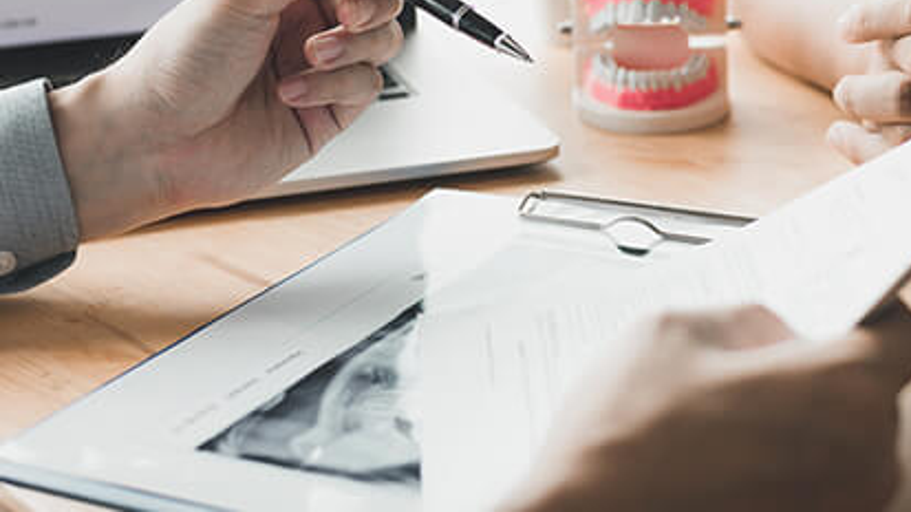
Which lies at the greater depth: the surface at <530, 257> or the dental model at <649, 47>?
A) the dental model at <649, 47>
B) the surface at <530, 257>
-> A
Please report the distance between the lens and the metal clip on clipboard at <629, 221>.
A) 61.0 inches
B) 32.4 inches
-> B
Between the metal clip on clipboard at <629, 221> and the dental model at <649, 47>, what's the distance?
A) 6.7 inches
B) 4.1 inches
-> A
Along the viewing direction, how far away is the surface at <492, 212>?
A) 33.3 inches
B) 23.4 inches
-> A
Estimate how far from the lens the surface at <365, 312> is.
A) 60.5 inches
B) 29.9 inches
C) 122.3 inches
-> B
is the surface at <164, 98> closer than 70 inches to the camera
A) No
B) Yes
-> B
